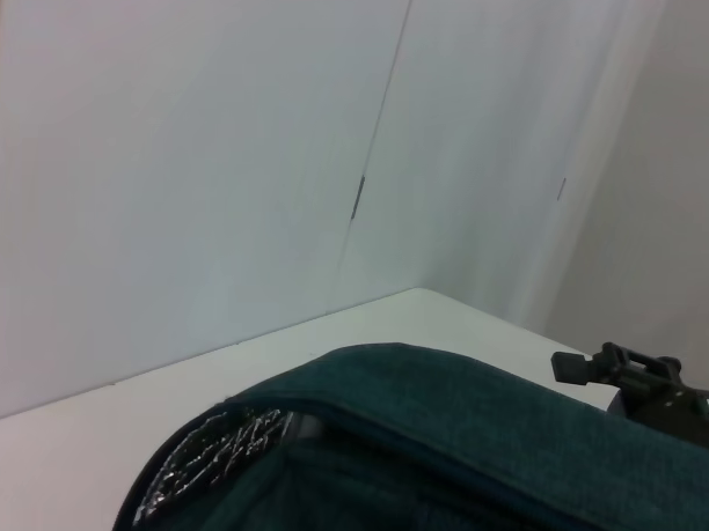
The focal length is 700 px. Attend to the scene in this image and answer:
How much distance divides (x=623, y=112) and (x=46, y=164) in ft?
4.339

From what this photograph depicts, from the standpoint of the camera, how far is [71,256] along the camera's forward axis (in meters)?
0.387

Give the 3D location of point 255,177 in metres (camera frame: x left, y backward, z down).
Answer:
(0.070, -0.500, -0.063)

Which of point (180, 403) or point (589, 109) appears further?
point (589, 109)

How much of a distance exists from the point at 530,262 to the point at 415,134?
2.117 ft

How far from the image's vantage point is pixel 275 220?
0.542 m

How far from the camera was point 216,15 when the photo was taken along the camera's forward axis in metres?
0.411

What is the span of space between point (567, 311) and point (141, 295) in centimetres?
126.7

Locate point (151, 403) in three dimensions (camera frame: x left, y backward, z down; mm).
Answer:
(130, -452, 88)

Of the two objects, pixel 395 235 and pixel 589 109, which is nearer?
pixel 395 235

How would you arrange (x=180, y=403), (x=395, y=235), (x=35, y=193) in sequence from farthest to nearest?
(x=395, y=235), (x=180, y=403), (x=35, y=193)

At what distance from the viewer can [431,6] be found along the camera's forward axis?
2.042 ft

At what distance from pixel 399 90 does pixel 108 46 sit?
0.321 meters

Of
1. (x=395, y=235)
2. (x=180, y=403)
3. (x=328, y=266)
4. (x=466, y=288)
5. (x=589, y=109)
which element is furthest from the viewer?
(x=589, y=109)

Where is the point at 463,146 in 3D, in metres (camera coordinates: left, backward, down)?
(-0.125, -0.808, -0.136)

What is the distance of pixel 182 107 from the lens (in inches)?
16.34

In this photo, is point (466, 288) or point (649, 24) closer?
point (466, 288)

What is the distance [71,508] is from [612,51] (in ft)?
3.695

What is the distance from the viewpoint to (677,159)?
4.682 ft

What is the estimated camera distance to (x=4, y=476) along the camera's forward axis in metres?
0.352

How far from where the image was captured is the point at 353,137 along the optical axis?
594mm

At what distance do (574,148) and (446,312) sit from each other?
556mm

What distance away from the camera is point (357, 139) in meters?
0.600
